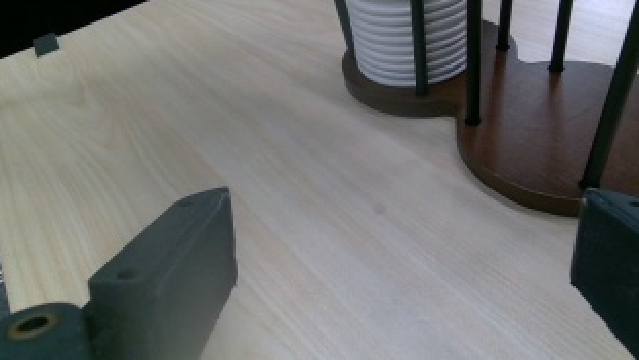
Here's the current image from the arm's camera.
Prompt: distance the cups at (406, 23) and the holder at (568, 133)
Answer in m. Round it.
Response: about 0.09 m

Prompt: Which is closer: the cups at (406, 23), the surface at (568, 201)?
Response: the surface at (568, 201)

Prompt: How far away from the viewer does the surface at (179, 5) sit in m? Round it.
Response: about 0.46 m

